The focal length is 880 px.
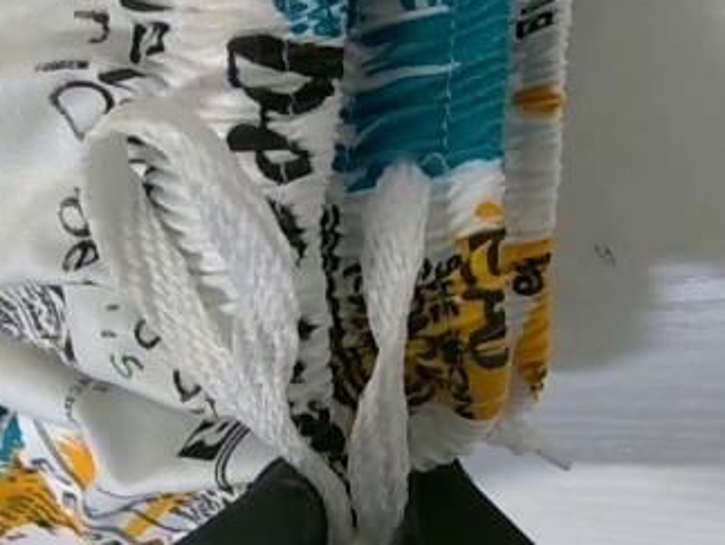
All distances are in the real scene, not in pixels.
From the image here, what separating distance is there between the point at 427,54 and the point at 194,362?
0.156ft

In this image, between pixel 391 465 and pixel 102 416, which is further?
pixel 102 416

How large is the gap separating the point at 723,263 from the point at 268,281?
0.275 ft

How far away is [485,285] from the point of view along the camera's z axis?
0.112 m

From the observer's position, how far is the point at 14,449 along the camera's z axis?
18.2 centimetres

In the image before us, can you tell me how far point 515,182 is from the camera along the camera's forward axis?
11.6 centimetres

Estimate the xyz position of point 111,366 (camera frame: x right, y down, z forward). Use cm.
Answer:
(-4.0, 1.5, 14.4)

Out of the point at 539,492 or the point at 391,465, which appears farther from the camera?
the point at 539,492

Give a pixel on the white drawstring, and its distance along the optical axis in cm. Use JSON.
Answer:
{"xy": [387, 337], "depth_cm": 10.4}

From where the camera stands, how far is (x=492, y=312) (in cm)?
11.3

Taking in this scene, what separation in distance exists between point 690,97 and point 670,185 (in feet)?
0.050

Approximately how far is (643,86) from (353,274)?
0.207ft

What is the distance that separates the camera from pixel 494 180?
10.9cm

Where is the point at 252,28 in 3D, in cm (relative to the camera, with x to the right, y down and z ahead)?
(-1.3, -2.9, 10.5)

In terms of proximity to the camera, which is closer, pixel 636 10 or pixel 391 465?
pixel 391 465

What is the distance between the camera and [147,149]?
111 millimetres

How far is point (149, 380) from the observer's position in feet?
0.460

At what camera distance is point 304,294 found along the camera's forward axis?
0.350ft

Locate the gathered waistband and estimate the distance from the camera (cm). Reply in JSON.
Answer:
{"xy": [443, 43], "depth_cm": 10.7}
